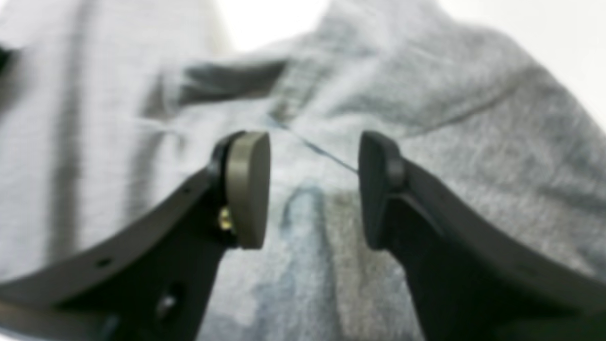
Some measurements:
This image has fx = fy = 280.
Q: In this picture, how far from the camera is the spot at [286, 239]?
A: 17.0 centimetres
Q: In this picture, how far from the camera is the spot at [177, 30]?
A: 21.5 centimetres
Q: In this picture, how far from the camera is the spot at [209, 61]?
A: 18.3 centimetres
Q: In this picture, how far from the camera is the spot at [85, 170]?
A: 20.5 centimetres
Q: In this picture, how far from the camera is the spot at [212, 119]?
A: 18.6 centimetres
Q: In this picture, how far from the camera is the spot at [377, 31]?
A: 18.0 centimetres
